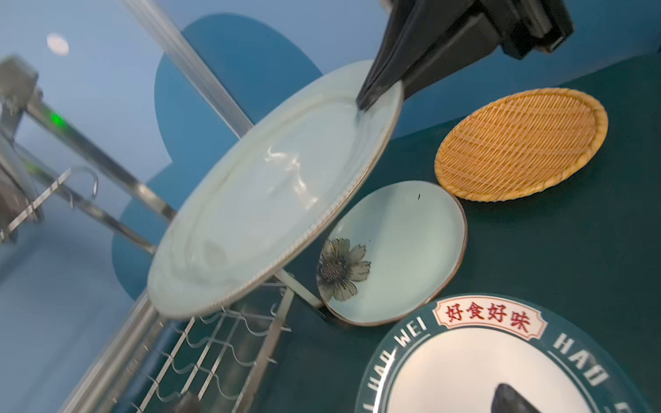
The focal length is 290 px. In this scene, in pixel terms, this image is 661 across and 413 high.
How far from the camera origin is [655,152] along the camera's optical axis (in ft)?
0.87

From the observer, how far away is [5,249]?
0.41 metres

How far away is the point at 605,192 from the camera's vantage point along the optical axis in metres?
0.27

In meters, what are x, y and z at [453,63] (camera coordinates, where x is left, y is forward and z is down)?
(-0.063, 0.150, -0.067)

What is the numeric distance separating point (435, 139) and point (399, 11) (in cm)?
34.4

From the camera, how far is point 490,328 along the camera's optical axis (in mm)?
234

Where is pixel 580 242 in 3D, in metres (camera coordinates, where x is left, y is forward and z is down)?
(-0.225, 0.250, 0.030)

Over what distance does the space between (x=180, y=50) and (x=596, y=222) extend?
27.44 inches

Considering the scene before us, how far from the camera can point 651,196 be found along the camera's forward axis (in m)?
0.24

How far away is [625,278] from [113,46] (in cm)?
77.4

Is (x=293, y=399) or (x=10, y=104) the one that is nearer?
(x=10, y=104)

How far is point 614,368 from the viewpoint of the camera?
0.17 metres

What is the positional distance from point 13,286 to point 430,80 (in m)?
0.56

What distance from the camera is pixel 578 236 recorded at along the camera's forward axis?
0.833 ft

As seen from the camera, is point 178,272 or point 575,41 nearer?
point 178,272

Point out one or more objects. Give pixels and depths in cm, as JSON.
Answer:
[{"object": "lettered plate", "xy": [443, 396], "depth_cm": 22.7}]

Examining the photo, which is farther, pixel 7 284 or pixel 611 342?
pixel 7 284

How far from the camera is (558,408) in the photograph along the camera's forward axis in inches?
7.18
